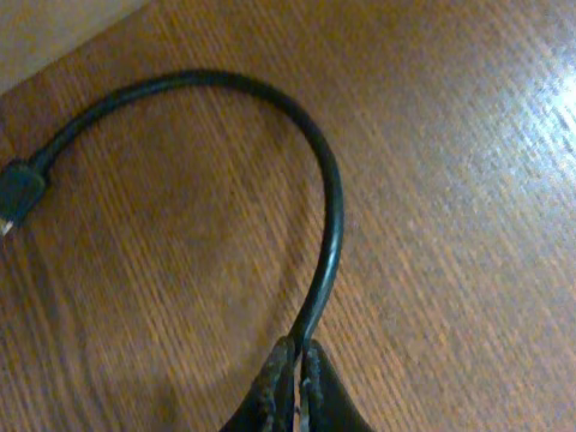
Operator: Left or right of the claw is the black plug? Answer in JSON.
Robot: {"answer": "left"}
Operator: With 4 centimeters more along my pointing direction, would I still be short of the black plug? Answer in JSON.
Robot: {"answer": true}
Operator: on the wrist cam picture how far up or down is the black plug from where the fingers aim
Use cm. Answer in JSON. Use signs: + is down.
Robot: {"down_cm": -1.9}
